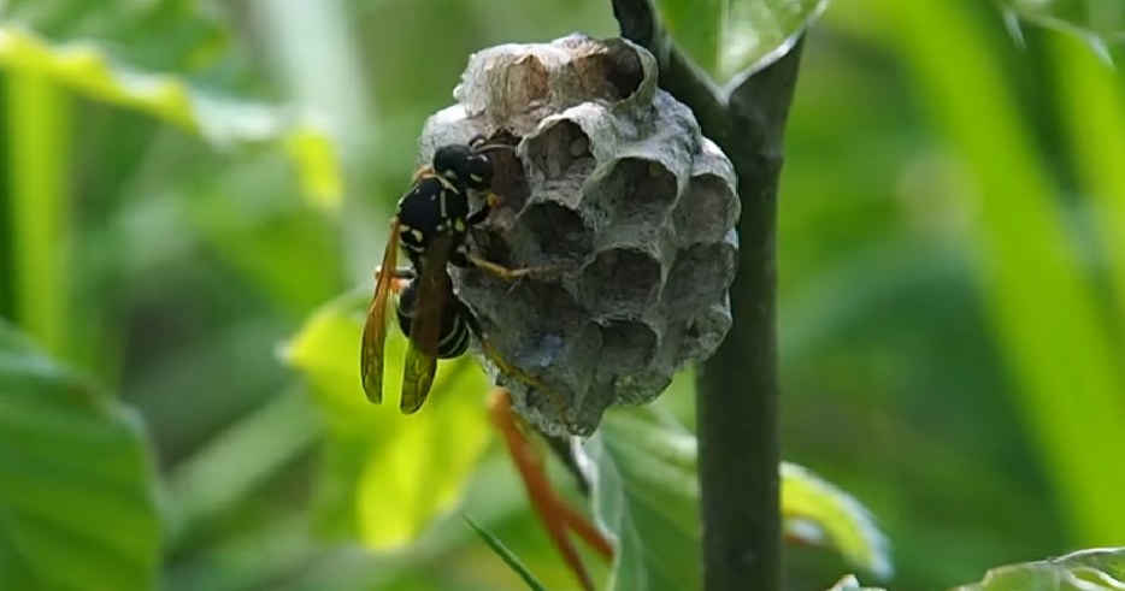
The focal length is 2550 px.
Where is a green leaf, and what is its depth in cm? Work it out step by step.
Position in the image: (387, 441)
Edge pixels: (331, 301), (425, 527)
Apparent size = sqrt((425 - 331)^2 + (527 - 301)^2) = 245 px
Actual size: about 1.7 cm
Depth = focal length * actual size / apparent size = 2550 * 1.7 / 245 = 17.7 cm
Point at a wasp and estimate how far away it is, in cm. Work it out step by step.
Position in the image: (428, 271)
Edge pixels: (399, 406), (473, 139)
Apparent size = sqrt((473 - 399)^2 + (406 - 139)^2) = 277 px
Actual size: about 1.5 cm
Depth = focal length * actual size / apparent size = 2550 * 1.5 / 277 = 13.8 cm
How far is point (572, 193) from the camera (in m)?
0.129
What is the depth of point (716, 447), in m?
0.136
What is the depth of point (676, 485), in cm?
15.7
